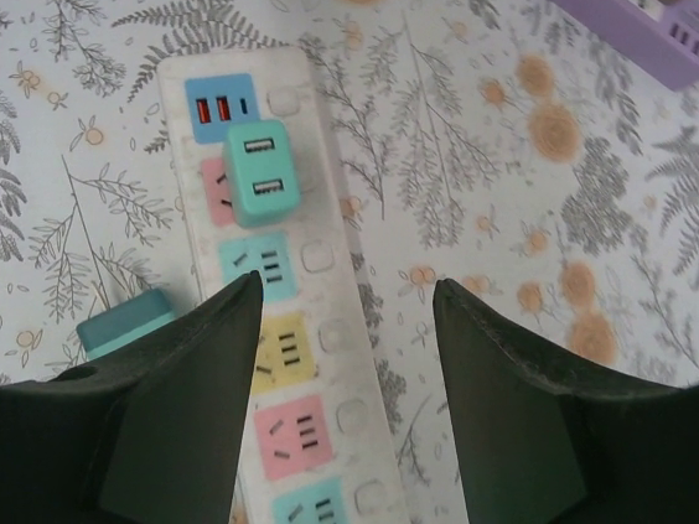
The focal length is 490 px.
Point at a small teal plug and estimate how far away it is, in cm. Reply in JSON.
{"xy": [134, 318], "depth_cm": 22.7}
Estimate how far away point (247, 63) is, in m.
0.253
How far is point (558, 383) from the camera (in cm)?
6.9
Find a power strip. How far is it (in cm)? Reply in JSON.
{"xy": [319, 465], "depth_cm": 24.0}
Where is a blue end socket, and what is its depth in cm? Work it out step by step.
Location: (222, 102)
Edge pixels: (190, 114), (255, 101)
Apparent size = sqrt((255 - 190)^2 + (114 - 101)^2) = 66 px
Real size ≈ 3.3 cm
Distance from the camera = focal length * real size / apparent size = 490 * 3.3 / 66 = 24.5 cm
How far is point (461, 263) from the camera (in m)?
0.309
